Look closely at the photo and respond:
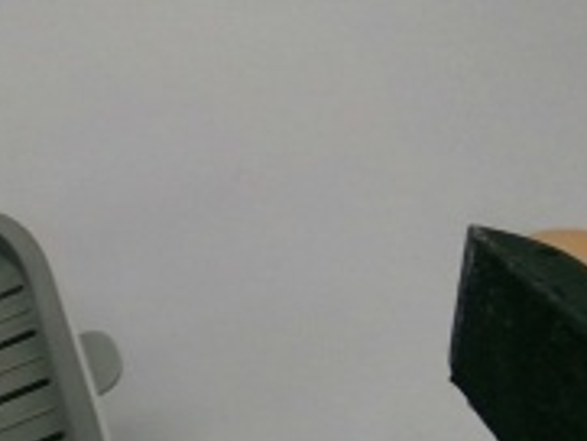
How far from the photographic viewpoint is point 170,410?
231 mm

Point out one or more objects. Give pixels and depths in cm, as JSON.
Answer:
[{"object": "grey slotted dish", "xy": [30, 413], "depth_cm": 17.8}]

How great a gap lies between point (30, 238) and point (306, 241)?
0.416 feet

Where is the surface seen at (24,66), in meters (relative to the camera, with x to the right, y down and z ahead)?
(-0.134, -0.078, 0.335)

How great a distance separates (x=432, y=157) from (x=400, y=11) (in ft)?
0.406

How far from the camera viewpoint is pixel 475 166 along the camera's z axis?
34.8 centimetres

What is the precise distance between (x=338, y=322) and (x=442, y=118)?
0.143 metres

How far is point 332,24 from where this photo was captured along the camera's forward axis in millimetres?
409

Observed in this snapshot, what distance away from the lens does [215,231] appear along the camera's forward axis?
28.7 centimetres

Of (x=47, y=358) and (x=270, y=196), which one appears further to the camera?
(x=270, y=196)

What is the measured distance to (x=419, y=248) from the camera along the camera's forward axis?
306mm

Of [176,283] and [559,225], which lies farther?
[559,225]

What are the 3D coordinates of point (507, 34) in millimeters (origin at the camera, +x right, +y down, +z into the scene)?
(117, -106, 433)

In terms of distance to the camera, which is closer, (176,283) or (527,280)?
(527,280)

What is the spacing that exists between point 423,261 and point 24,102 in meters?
0.192

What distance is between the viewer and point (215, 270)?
27.5cm

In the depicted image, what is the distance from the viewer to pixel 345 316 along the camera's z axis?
27.3cm

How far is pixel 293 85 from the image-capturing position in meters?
0.364
